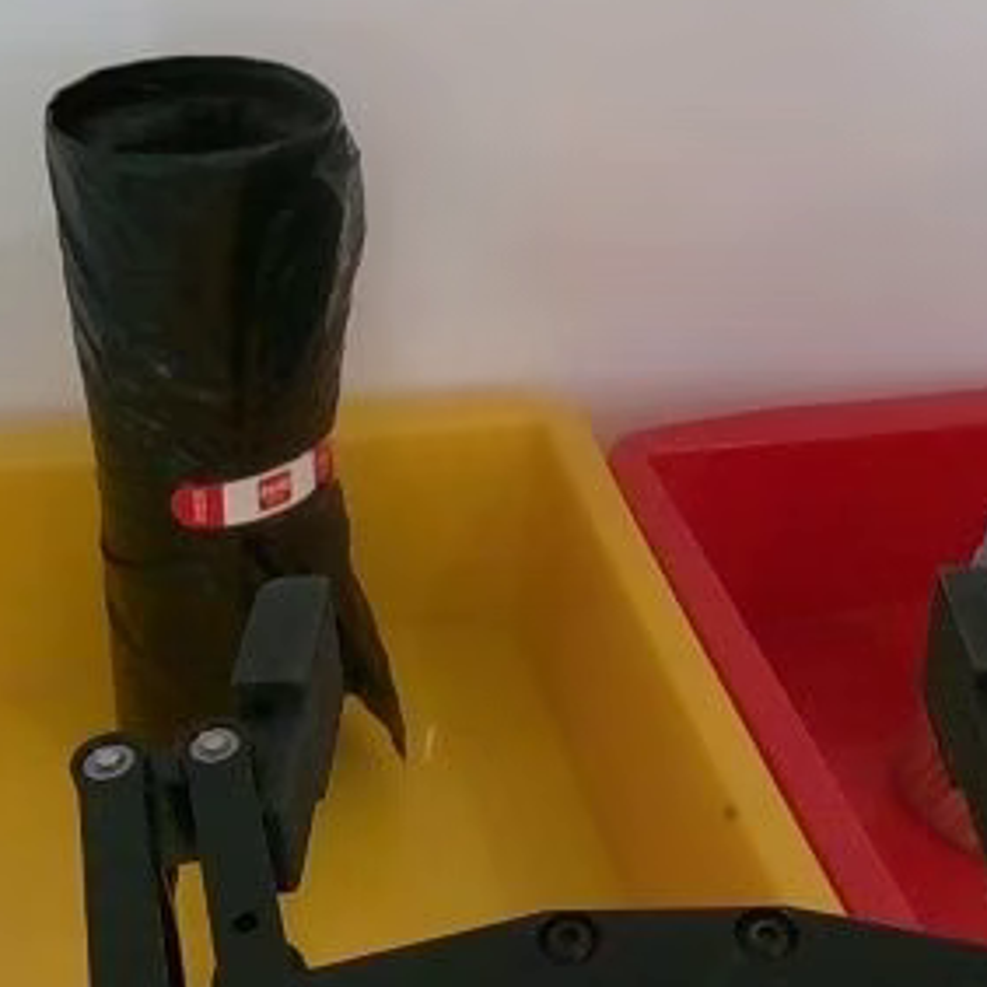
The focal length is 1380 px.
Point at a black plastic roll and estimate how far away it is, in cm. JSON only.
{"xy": [208, 173], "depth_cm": 23.1}
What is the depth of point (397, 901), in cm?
32.3
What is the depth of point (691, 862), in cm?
29.1
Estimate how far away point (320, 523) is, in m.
0.290
